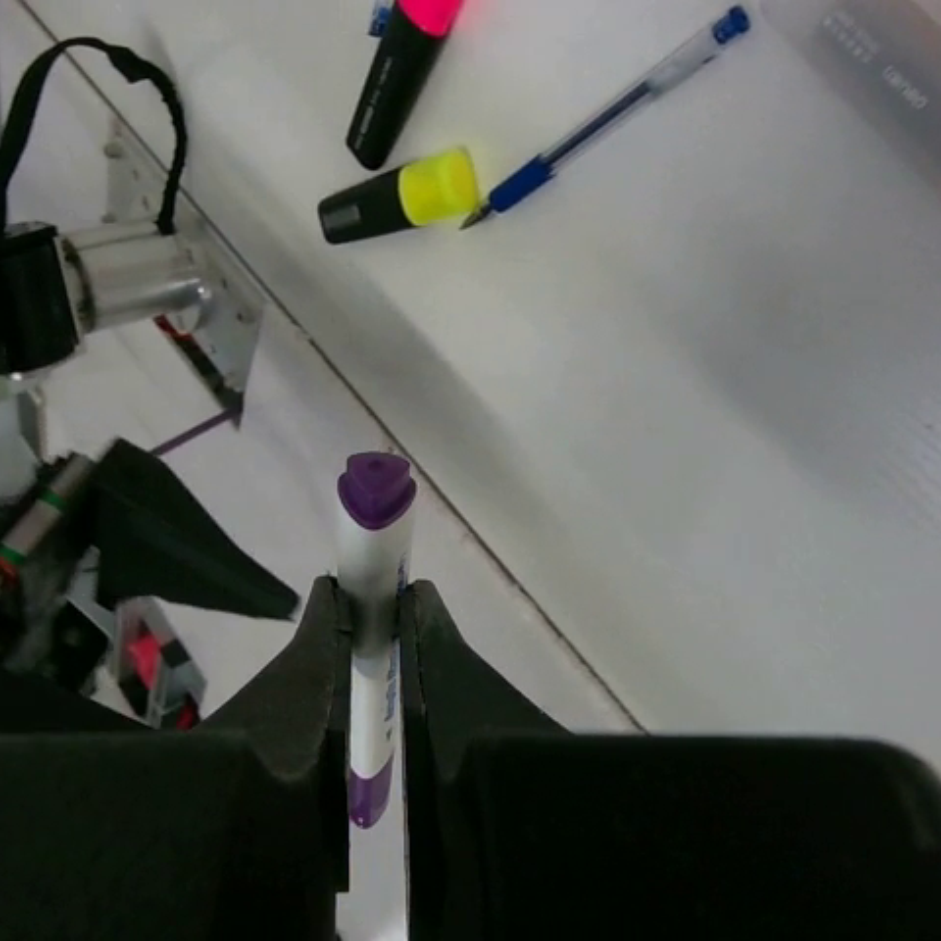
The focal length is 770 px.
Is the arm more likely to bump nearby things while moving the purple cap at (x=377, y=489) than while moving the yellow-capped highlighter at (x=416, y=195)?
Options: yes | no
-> no
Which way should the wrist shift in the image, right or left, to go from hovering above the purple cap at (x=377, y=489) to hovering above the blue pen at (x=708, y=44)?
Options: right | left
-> right
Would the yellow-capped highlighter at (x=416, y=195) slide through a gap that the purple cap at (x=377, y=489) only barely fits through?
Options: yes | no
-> no
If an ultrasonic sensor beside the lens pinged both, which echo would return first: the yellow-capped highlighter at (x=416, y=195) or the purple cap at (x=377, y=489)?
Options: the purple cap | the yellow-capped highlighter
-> the purple cap
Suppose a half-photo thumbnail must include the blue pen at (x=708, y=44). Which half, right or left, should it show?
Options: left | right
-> right
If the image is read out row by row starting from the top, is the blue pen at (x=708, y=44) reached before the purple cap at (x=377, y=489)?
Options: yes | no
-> yes
